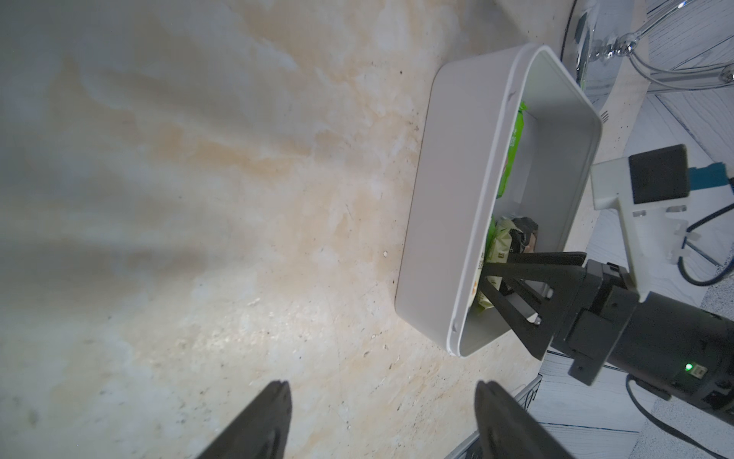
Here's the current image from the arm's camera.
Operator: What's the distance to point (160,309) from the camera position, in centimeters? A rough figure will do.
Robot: 11 centimeters.
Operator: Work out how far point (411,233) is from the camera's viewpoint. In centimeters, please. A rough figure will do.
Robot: 19 centimeters.
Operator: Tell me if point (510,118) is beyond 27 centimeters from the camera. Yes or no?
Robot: No.
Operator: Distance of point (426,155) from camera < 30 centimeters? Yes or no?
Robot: Yes.
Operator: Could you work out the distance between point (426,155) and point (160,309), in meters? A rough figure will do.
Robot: 0.16 meters.
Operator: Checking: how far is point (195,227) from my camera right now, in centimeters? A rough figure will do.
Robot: 11 centimeters.
